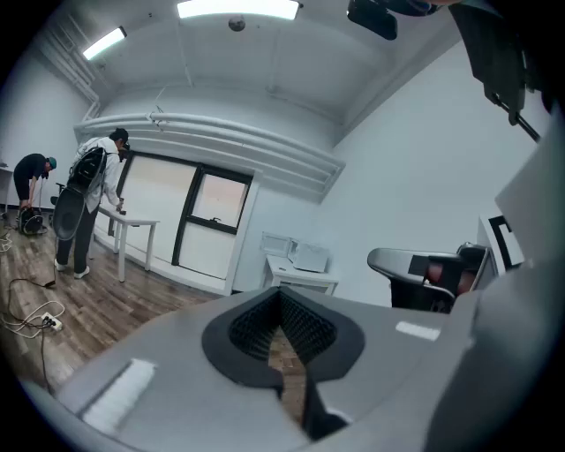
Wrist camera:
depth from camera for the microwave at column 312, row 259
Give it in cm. 118.6 centimeters.
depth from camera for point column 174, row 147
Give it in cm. 151.9 centimeters.
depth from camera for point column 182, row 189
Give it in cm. 176.0 centimeters.
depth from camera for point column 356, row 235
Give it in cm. 104.1 centimeters.
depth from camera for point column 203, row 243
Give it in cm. 179.4 centimeters.
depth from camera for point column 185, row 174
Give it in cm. 177.6 centimeters.
